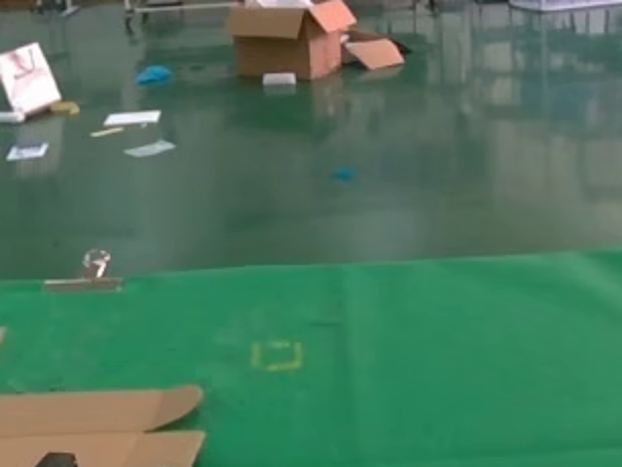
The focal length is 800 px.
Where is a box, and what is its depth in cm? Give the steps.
Location: (276, 39)
Edges: (236, 45), (340, 38)
Size in pixels = √((340 - 236)² + (45 - 38)²) = 104 px
Real size ≈ 59.0 cm
Distance from the camera = focal length · real size / size in pixels = 800 · 59.0 / 104 = 453.8 cm
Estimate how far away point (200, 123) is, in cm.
412.8
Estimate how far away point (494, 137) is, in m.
3.740
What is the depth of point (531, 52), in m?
5.217
